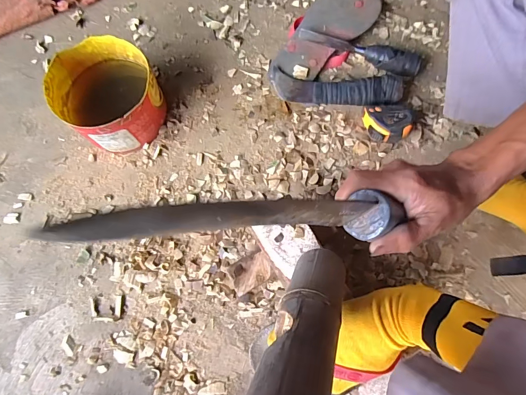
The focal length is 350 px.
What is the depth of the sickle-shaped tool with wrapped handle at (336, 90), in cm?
57.0
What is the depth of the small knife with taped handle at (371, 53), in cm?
58.1
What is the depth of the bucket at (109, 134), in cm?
54.9
